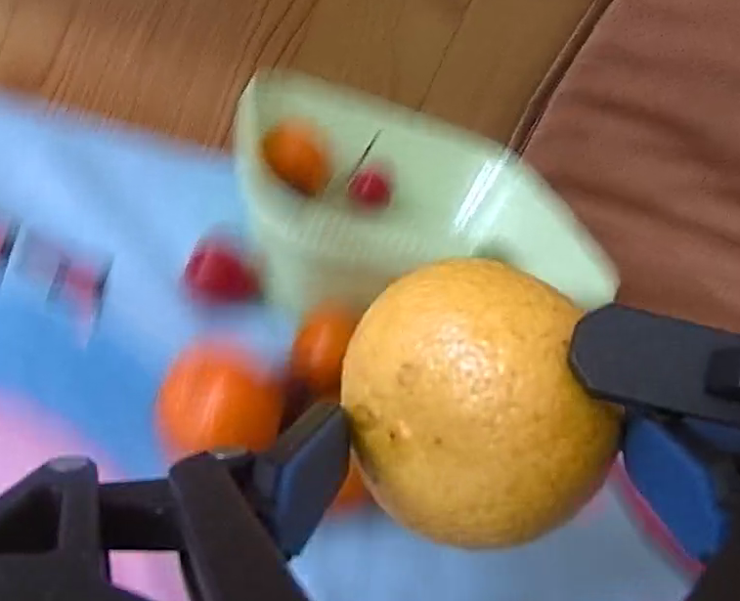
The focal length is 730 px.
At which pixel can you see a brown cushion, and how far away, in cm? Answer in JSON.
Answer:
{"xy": [705, 120], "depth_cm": 47.1}

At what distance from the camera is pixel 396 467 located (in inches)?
5.44

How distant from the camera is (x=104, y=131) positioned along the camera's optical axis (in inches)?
14.29

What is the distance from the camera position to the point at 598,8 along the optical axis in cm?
41.7

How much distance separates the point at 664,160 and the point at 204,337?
1.207ft

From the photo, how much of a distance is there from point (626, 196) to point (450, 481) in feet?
1.370

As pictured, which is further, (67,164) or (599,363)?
(67,164)

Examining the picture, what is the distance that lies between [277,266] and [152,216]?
0.263ft

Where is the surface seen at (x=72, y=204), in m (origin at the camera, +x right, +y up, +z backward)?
(-0.131, 0.039, -0.299)

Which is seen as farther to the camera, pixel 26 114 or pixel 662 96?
pixel 662 96

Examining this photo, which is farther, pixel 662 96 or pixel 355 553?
pixel 662 96

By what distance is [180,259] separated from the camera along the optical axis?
0.989ft

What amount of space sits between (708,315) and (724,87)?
0.538 feet

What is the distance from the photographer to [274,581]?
0.073 metres

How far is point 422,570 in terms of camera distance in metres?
0.217

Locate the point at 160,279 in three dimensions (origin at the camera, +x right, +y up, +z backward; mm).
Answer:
(-85, 8, -285)

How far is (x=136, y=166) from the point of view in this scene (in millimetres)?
348

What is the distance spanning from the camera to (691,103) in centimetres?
46.0
